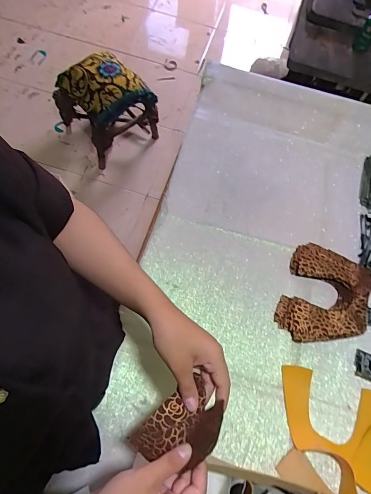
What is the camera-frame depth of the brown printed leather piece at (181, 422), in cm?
34.9
